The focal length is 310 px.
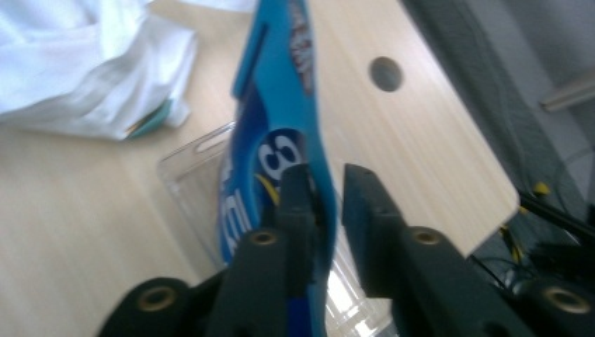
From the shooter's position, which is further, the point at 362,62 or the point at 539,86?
the point at 539,86

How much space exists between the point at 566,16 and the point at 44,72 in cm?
214.3

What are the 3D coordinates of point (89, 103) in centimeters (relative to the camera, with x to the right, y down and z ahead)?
(-16.5, -5.2, 24.1)

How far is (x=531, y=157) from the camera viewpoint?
1316 mm

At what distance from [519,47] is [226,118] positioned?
1.640 metres

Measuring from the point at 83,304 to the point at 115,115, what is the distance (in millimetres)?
171

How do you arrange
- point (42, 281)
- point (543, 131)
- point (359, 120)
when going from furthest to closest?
point (543, 131) → point (359, 120) → point (42, 281)

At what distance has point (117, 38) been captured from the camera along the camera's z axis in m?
0.264

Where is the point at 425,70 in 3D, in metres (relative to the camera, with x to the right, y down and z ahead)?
(0.177, -0.134, 0.417)

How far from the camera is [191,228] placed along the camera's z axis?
0.306m

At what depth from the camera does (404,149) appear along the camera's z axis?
0.387 meters

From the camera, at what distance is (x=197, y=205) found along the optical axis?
1.021ft

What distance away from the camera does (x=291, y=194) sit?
8.7 cm

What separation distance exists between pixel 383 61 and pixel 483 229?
257 mm

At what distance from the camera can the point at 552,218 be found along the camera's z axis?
1080 mm

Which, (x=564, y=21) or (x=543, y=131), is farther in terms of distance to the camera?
(x=564, y=21)

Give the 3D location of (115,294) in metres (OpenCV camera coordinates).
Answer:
(-0.167, 0.116, 0.280)

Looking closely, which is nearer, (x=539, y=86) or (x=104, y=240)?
(x=104, y=240)

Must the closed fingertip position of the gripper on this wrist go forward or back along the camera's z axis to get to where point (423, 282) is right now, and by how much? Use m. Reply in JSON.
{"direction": "back", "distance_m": 0.056}

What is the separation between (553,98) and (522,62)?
0.701ft

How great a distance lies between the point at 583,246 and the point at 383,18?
3.918ft

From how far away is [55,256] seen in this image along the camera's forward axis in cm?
27.3

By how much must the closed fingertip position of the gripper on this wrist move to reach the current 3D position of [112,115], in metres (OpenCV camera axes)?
(-0.168, -0.052, 0.150)

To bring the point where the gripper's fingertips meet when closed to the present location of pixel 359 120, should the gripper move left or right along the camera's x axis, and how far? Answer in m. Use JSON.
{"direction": "right", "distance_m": 0.069}

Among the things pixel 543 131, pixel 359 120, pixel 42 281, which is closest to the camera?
pixel 42 281

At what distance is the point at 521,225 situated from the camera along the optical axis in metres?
1.218

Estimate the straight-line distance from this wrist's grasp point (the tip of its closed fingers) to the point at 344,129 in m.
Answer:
0.267
